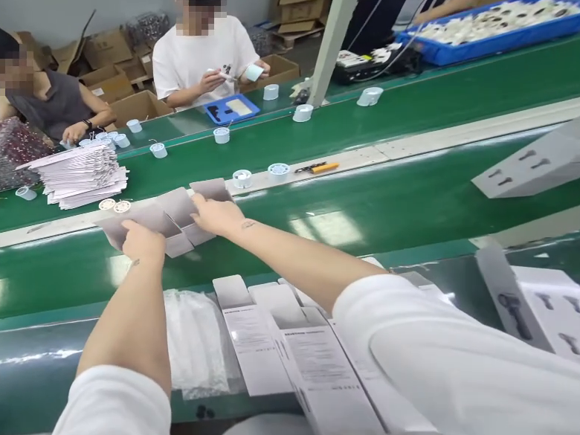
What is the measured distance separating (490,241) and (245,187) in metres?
0.53

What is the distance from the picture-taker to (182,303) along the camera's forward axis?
0.48m

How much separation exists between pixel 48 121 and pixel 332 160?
51.03 inches

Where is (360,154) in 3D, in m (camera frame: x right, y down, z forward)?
(0.185, -0.252, 0.871)

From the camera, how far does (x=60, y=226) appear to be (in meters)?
0.57

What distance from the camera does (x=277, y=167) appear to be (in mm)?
739

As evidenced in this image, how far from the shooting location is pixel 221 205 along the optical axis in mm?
441

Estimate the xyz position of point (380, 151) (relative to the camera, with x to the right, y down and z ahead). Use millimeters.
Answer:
(236, -259, 883)

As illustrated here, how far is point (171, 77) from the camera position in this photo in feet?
2.91

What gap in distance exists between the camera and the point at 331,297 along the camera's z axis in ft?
1.10

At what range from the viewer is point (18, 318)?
1.311 feet

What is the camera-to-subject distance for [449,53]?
41.88 inches

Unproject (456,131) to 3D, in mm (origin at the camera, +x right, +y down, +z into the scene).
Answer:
(415, -325, 939)

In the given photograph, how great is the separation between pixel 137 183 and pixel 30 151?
0.52 m

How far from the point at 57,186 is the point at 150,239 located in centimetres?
59.4

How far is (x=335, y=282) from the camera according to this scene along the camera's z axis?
324 millimetres
